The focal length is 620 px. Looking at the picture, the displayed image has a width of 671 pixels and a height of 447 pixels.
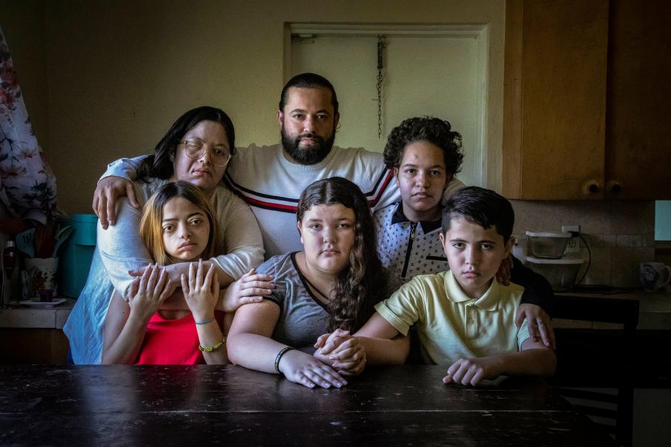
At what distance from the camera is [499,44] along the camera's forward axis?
3.48m

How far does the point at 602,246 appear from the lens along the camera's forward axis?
3649 millimetres

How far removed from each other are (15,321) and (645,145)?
3.25 meters

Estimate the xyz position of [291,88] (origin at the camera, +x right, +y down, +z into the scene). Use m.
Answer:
(-0.17, -0.52, 2.37)

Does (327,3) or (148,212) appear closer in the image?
(148,212)

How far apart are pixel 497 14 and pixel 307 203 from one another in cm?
222

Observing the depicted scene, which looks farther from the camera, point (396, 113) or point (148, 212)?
point (396, 113)

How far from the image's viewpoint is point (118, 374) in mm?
1531

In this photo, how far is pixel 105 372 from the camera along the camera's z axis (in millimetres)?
1556

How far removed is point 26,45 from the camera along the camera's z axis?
3189 mm

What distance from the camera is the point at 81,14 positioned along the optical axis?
3.43m

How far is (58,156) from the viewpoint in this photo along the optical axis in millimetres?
3452

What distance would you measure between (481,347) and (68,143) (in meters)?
2.69

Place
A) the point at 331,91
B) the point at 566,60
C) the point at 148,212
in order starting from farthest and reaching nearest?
the point at 566,60 > the point at 331,91 > the point at 148,212

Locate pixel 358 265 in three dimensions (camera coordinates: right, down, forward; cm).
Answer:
(7, 12, 181)

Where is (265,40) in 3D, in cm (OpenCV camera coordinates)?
(-40, -103, 348)

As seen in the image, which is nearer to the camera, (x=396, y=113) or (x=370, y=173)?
(x=370, y=173)

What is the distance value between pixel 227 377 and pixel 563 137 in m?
2.46

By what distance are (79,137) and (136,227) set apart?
1674 mm

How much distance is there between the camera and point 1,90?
8.17 ft

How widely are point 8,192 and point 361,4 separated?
2.08 meters

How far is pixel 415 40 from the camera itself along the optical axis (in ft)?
11.9

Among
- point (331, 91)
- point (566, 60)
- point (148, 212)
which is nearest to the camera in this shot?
point (148, 212)
